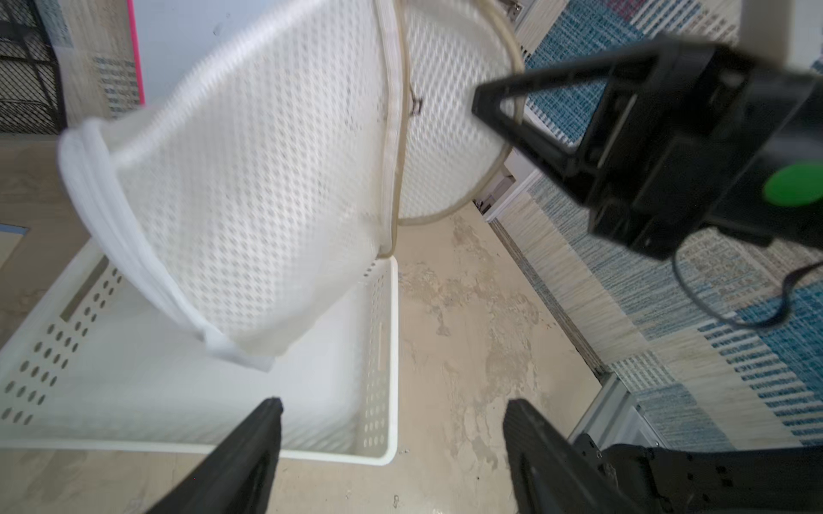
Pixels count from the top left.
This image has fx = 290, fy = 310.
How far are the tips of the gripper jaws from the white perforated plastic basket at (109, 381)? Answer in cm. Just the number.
36.6
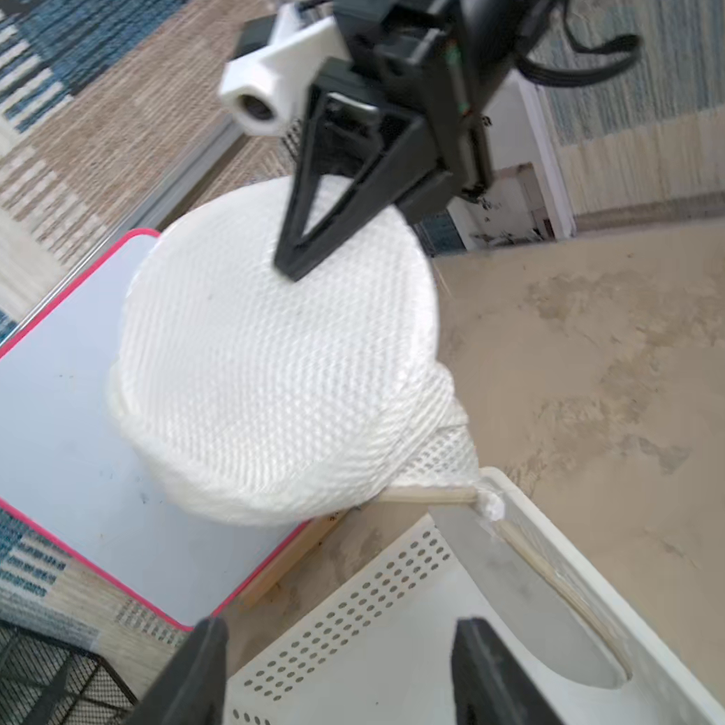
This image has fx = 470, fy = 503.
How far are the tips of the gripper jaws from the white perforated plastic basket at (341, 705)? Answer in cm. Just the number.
43.6
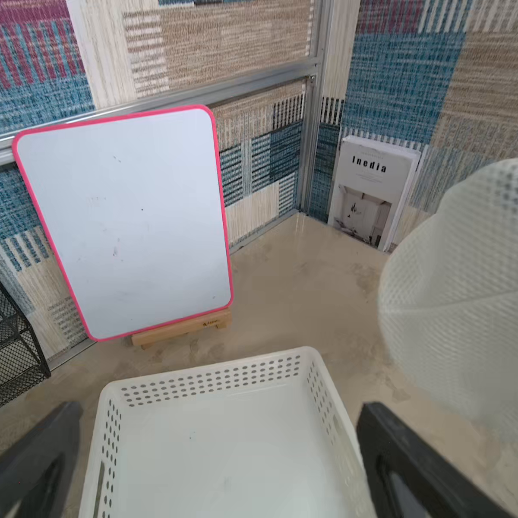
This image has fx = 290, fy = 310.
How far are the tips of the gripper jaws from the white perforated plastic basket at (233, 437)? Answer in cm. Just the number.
41.2
